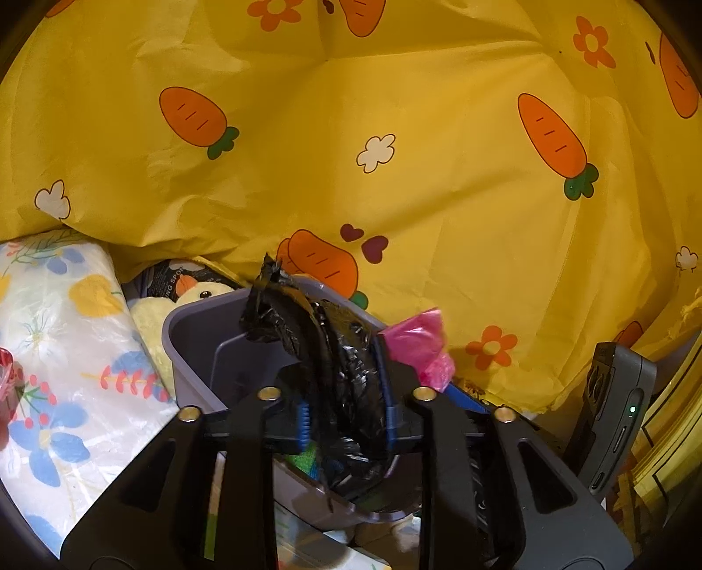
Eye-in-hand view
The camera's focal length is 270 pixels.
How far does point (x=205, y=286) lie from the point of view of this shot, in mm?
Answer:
The depth is 363mm.
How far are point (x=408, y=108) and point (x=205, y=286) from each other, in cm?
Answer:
My estimate is 40.7cm.
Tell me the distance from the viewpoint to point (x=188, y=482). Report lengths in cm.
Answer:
About 4.0cm from the camera.
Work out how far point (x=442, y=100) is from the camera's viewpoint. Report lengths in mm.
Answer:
About 308mm.
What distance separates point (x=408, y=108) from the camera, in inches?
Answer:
It's 13.1in away.
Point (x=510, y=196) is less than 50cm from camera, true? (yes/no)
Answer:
Yes
